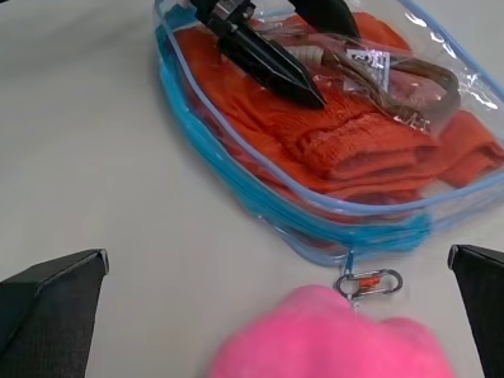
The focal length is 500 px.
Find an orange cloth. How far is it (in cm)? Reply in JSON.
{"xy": [345, 150], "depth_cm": 26.0}
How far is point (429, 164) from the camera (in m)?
0.280
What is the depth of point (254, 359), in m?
0.170
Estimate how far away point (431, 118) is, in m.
0.287
